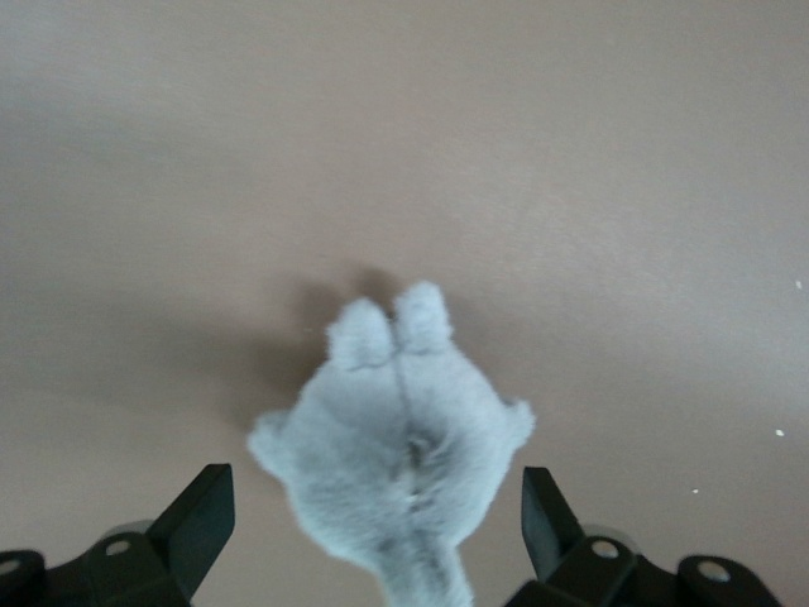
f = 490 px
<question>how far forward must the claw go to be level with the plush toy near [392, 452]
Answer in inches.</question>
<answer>0.3 in.</answer>
